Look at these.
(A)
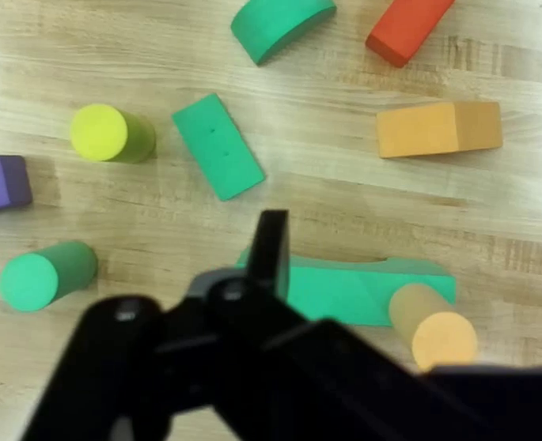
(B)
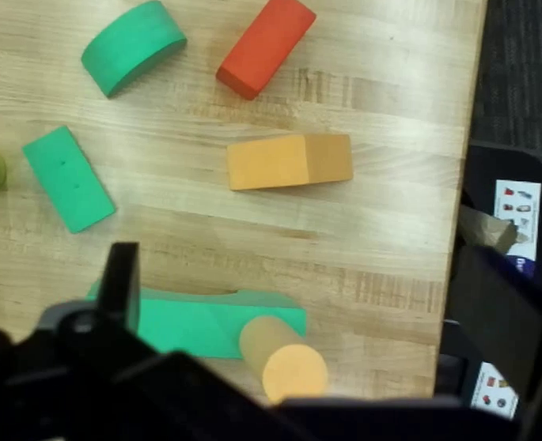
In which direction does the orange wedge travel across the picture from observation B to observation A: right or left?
right
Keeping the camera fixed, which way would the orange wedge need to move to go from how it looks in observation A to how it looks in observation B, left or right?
left
